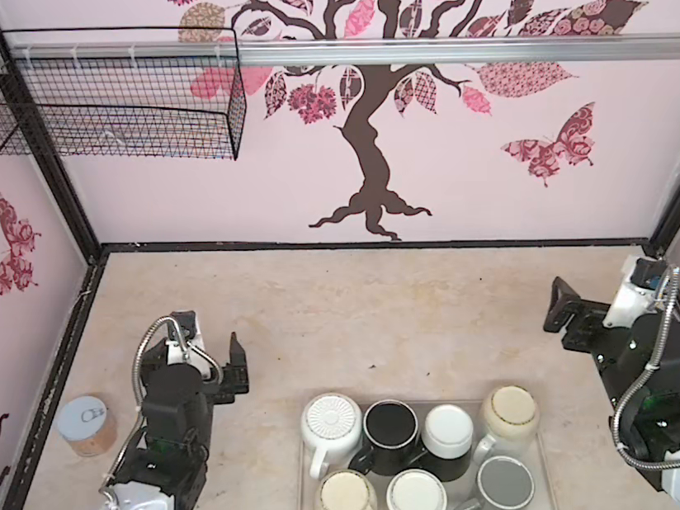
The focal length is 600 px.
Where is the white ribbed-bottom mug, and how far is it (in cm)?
(332, 424), 88.0 cm
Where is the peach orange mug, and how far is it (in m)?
(347, 500), 0.801 m
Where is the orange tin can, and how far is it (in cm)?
(85, 422), 91.9 cm
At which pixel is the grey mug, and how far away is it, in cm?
(506, 486), 79.2 cm
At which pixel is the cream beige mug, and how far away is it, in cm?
(509, 413), 88.9 cm
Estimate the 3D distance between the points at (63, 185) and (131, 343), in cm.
32.2
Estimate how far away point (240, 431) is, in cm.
97.5
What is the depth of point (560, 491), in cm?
90.8
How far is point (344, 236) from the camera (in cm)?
125.0
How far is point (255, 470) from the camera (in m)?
0.93
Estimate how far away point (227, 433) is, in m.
0.98
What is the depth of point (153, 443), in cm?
65.5
